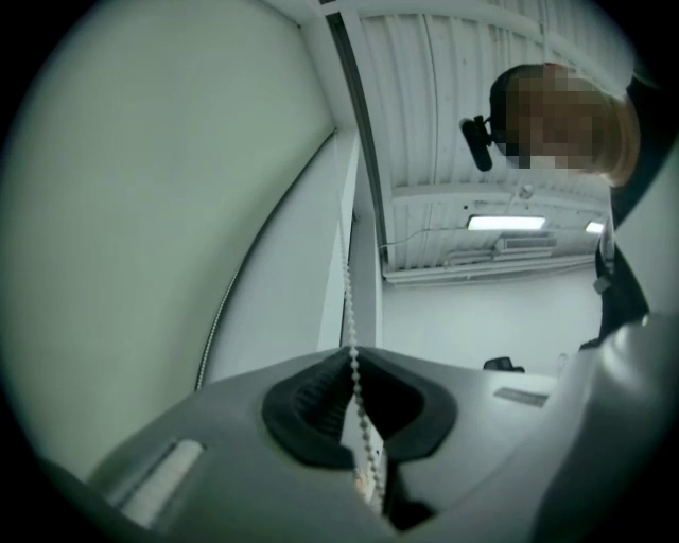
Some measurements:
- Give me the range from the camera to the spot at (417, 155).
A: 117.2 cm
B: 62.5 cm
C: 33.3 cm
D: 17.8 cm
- A
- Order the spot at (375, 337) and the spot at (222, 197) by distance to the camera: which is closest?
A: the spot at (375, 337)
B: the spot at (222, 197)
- B
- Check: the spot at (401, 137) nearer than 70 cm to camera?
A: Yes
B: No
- B
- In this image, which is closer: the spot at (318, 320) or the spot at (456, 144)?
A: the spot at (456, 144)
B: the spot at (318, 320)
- B
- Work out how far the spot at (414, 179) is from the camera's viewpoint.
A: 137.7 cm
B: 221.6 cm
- A
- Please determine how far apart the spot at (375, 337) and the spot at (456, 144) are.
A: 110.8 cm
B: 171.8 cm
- B
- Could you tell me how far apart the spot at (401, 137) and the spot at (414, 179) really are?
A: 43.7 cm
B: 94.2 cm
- A
